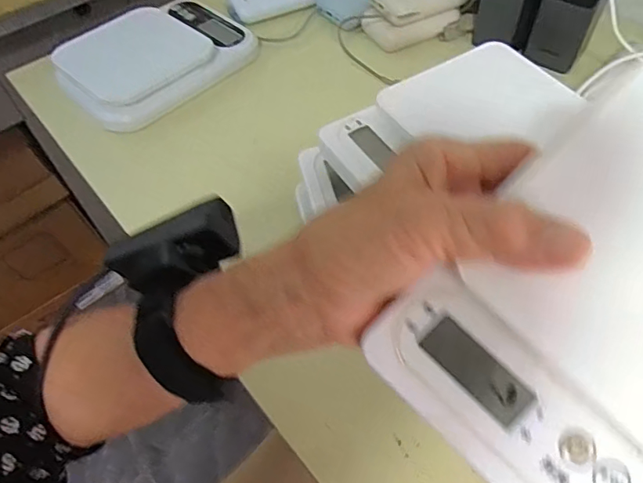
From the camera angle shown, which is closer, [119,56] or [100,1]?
[119,56]

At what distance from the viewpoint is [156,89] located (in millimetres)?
521

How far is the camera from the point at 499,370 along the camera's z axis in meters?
0.191

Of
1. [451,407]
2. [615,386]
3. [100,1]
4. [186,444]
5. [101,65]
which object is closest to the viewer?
[615,386]

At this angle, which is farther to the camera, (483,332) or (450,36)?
(450,36)

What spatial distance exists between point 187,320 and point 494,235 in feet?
0.484

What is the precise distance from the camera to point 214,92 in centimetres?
54.1

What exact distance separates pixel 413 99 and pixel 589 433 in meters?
0.255

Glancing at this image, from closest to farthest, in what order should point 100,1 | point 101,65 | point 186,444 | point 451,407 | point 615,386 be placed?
1. point 615,386
2. point 451,407
3. point 101,65
4. point 100,1
5. point 186,444

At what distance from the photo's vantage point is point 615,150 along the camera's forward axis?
183mm

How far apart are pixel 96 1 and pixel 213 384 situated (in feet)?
2.357

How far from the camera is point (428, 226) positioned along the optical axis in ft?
0.580

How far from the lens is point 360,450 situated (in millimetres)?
325

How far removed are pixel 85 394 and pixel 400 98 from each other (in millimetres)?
283

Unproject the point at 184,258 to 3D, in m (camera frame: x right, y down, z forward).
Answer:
(-0.071, 0.009, 0.256)

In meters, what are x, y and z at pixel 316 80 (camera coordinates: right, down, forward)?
(-0.005, -0.179, 0.553)

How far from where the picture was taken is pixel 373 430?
33.0cm

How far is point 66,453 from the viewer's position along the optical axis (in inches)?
11.86

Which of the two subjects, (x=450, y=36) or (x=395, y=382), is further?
(x=450, y=36)

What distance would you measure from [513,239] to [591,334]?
45 millimetres

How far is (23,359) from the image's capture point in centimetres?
28.7

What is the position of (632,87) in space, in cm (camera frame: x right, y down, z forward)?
(11.8, -5.8, 18.8)

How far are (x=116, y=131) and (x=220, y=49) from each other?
0.477 feet
